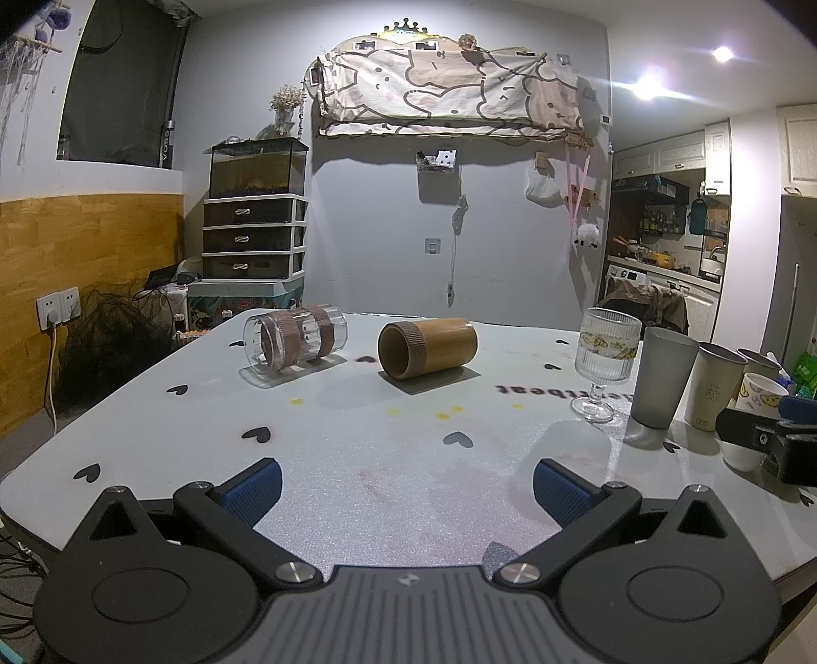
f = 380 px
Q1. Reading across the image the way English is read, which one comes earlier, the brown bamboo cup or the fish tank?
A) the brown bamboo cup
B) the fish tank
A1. B

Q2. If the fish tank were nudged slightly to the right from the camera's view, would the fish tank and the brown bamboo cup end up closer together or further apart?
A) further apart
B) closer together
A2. B

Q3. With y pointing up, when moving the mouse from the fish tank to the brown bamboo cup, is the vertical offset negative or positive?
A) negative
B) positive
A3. A

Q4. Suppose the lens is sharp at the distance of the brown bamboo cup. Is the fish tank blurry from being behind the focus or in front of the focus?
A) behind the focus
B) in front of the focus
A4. A

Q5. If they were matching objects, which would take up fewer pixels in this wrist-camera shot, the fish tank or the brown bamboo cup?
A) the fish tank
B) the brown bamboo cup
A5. A

